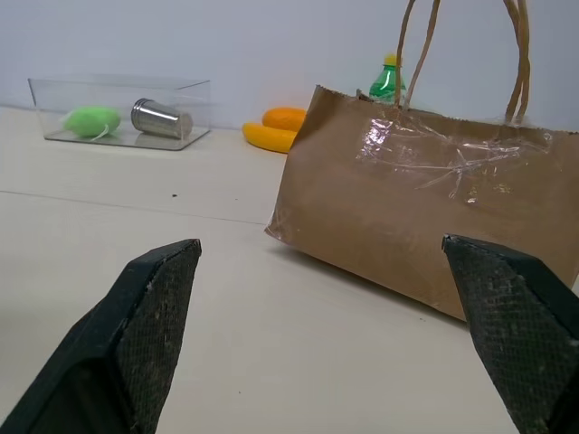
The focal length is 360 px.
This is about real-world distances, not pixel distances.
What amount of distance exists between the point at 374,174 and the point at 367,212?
0.030 m

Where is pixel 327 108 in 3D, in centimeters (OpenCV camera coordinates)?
(3.4, -8.7, 28.8)

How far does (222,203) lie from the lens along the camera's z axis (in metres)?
0.394

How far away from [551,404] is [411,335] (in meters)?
0.176

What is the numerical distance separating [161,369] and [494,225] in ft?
0.751

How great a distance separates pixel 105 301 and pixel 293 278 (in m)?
0.222

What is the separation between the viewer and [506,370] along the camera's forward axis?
0.244 feet

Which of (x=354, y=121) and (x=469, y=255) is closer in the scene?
(x=469, y=255)

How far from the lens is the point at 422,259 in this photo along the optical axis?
245 mm

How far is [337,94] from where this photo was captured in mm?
286

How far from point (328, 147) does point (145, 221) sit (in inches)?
7.50

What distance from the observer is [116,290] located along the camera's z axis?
0.068 m

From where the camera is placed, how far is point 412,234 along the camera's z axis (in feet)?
0.818

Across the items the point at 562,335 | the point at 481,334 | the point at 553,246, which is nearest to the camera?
the point at 562,335

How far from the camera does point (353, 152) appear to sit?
0.279 meters

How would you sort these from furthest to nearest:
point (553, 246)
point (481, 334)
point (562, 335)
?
point (553, 246) > point (481, 334) > point (562, 335)

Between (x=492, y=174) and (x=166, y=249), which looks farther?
(x=492, y=174)

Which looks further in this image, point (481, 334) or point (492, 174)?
point (492, 174)

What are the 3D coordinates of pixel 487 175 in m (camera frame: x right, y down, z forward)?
(0.137, -0.028, 0.240)

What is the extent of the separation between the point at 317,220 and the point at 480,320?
0.195m

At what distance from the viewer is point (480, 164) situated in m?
0.243

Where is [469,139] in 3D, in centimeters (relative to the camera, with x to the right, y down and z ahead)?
(13.0, -5.5, 25.0)

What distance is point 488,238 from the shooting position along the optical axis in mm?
232
